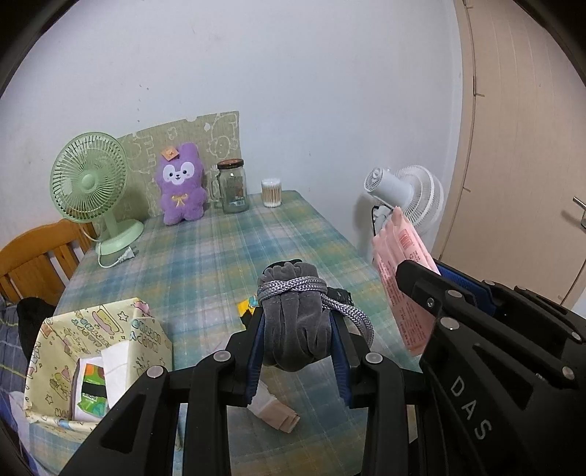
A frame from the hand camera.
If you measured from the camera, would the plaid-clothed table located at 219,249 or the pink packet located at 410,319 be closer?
In this photo, of the plaid-clothed table located at 219,249 and the pink packet located at 410,319, the one closer to the camera is the pink packet.
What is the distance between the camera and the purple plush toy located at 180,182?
From where the picture was taken, the purple plush toy located at 180,182 is about 51.8 centimeters away.
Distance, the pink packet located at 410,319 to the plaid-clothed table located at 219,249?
The segment joining the pink packet located at 410,319 and the plaid-clothed table located at 219,249 has a length of 41.2 centimeters.
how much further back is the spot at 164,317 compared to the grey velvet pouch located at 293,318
Measured from the camera, the spot at 164,317 sits behind the grey velvet pouch located at 293,318 by 20.0 centimeters.
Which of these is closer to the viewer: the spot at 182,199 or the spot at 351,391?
Of the two, the spot at 182,199 and the spot at 351,391, the one nearest the camera is the spot at 351,391.
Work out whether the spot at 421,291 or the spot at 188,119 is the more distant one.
Between the spot at 421,291 and the spot at 188,119, the one lying at greater depth is the spot at 188,119.
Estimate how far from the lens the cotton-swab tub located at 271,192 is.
In this image, the depth of the cotton-swab tub located at 271,192 is roughly 60.3 centimeters.
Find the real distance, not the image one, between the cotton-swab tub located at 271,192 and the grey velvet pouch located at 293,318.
A straight line from the cotton-swab tub located at 271,192 to the grey velvet pouch located at 293,318 would be 54.2 centimeters long.
